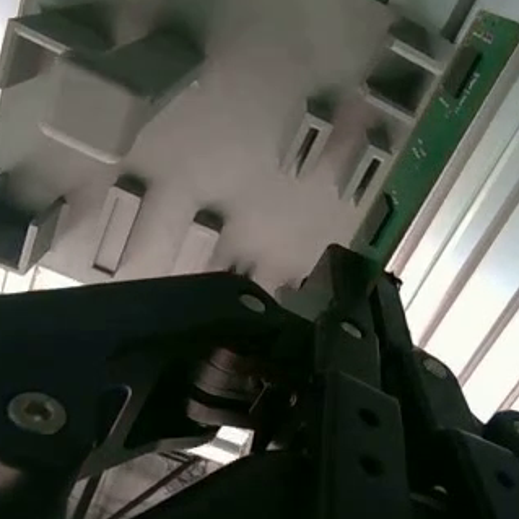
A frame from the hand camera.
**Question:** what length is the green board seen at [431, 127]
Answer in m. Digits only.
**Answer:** 0.062

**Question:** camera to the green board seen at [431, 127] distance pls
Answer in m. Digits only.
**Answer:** 0.157

